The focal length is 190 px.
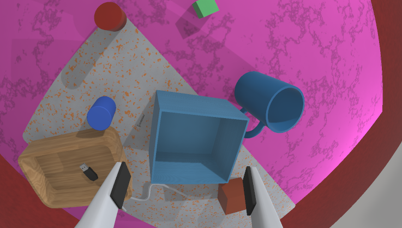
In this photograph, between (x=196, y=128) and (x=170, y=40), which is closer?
(x=170, y=40)

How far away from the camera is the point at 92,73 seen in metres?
0.246

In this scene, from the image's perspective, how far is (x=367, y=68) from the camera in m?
0.404

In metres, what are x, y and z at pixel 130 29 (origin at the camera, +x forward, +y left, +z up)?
(0.239, 0.099, 0.117)

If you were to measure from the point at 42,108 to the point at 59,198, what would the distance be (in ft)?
0.563

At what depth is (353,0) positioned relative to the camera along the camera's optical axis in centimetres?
31.1

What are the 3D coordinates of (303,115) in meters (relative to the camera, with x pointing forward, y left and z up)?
(0.385, -0.227, -0.003)

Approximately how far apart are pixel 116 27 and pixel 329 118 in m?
0.491

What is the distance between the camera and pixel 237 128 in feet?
0.881

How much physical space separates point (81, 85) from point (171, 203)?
0.945ft

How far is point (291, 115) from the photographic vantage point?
10.51 inches

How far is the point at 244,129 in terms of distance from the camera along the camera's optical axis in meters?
0.251

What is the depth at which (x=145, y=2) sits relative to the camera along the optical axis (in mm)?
230

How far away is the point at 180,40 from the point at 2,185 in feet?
6.404

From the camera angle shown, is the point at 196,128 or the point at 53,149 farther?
the point at 196,128

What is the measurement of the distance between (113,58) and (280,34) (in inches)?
10.87

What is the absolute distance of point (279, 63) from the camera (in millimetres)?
321

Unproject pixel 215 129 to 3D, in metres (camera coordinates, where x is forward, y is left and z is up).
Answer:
(0.331, -0.024, -0.026)

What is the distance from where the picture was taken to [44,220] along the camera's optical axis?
117.5cm

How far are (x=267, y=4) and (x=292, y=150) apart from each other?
1.050ft
